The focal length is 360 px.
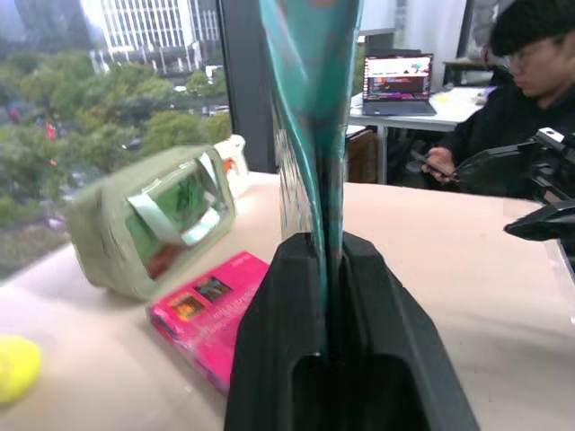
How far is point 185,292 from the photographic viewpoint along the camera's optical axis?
0.42m

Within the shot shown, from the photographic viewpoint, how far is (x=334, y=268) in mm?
73

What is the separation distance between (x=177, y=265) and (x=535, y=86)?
37.42 inches

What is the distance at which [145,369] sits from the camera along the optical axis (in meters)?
0.35

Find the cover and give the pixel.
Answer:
(314,135)

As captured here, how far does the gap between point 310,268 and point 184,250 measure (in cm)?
46.0

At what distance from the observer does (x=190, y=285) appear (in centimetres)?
42.6

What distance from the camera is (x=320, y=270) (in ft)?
0.23

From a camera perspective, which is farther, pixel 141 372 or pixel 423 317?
pixel 141 372

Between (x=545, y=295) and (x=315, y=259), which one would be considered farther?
(x=545, y=295)

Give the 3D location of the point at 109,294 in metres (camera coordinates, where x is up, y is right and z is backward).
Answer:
(-0.098, -0.223, -0.442)

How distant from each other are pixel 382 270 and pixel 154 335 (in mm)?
376

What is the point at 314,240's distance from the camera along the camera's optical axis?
0.07m

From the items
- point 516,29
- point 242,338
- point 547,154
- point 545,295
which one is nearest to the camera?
point 242,338

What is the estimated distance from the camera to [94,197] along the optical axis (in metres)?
0.41

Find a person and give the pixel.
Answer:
(531,81)

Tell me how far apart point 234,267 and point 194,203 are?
5.15 inches

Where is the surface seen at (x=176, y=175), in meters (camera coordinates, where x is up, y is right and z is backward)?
(0.055, -0.149, -0.477)

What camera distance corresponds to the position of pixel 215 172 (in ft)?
1.78
